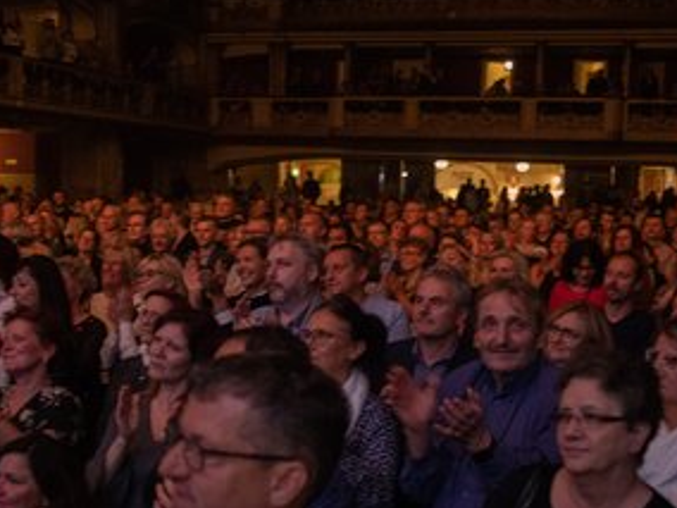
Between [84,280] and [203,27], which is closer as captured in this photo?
[84,280]

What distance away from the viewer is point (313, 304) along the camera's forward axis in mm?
4357

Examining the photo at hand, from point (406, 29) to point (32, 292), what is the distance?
2106cm

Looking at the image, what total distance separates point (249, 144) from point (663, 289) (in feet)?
62.7

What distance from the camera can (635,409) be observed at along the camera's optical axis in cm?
225

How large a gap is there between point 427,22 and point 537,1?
288 centimetres

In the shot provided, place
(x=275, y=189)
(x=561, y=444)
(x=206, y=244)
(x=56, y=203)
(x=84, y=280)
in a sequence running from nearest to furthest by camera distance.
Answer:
(x=561, y=444)
(x=84, y=280)
(x=206, y=244)
(x=56, y=203)
(x=275, y=189)

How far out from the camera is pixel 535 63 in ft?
79.6

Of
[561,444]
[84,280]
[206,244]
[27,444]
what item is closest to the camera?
[561,444]

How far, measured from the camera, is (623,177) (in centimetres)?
2377

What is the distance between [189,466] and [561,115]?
21791mm

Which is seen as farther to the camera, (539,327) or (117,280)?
(117,280)

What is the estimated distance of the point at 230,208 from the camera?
10601 millimetres

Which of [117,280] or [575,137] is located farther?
[575,137]

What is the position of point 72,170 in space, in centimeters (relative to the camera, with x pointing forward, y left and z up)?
(2225, 637, 202)

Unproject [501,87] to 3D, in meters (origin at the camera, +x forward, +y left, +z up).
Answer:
(23.37, -4.22, 4.31)

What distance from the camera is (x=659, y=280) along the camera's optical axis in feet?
26.9

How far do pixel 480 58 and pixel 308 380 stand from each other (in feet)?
81.2

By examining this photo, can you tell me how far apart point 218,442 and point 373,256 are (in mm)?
5266

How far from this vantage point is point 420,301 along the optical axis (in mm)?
3825

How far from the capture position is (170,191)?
25.5 metres

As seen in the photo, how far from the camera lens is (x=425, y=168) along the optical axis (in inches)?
980

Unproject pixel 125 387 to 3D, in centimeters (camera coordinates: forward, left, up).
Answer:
(363, 83, -52)
